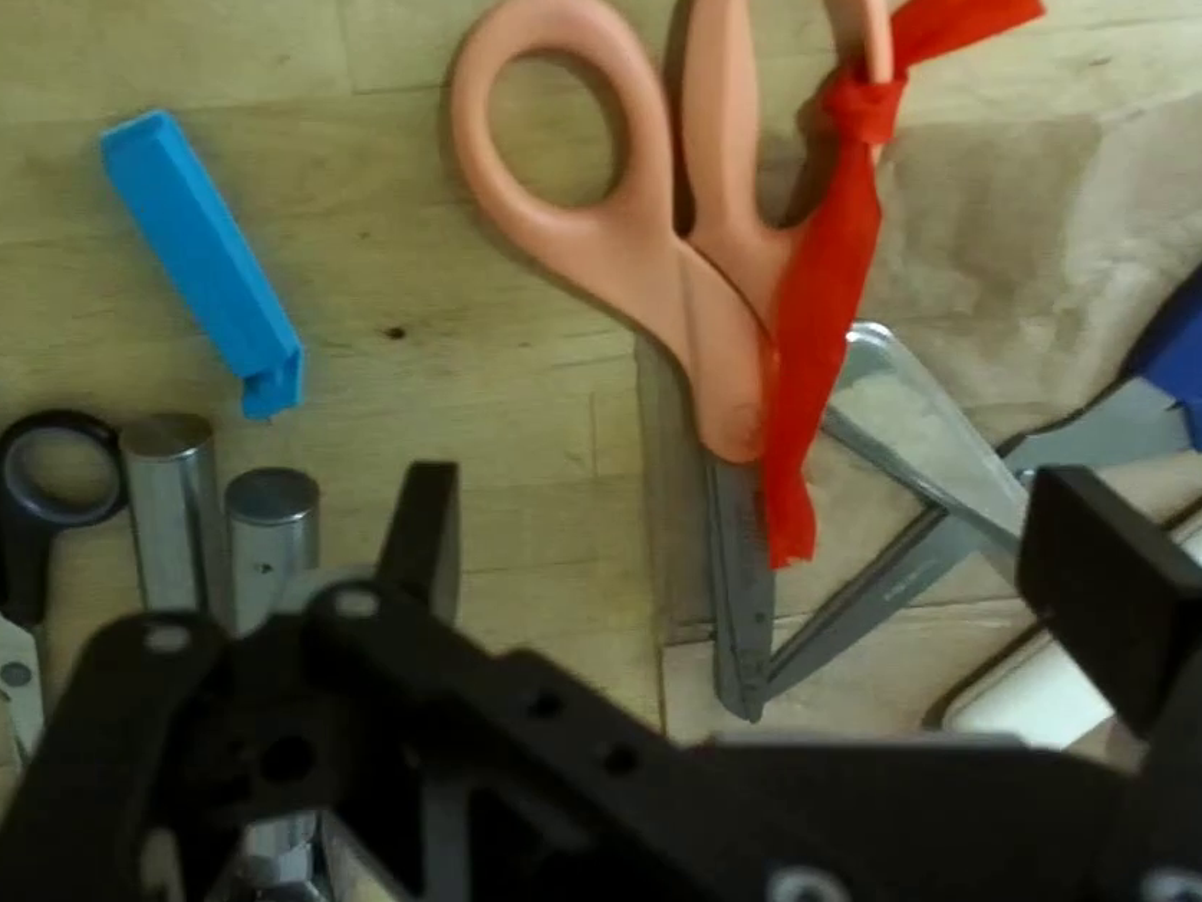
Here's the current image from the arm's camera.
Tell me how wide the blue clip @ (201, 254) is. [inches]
roughly 0.7 inches
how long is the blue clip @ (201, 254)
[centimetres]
Best guess, 6.3 centimetres.
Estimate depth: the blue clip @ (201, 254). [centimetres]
Roughly 20.3 centimetres.
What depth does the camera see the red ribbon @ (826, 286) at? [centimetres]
21.0 centimetres from the camera.
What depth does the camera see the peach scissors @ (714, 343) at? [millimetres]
Looks like 223 millimetres.
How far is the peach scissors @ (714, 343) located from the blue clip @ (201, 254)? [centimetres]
About 10.5 centimetres, straight-line.
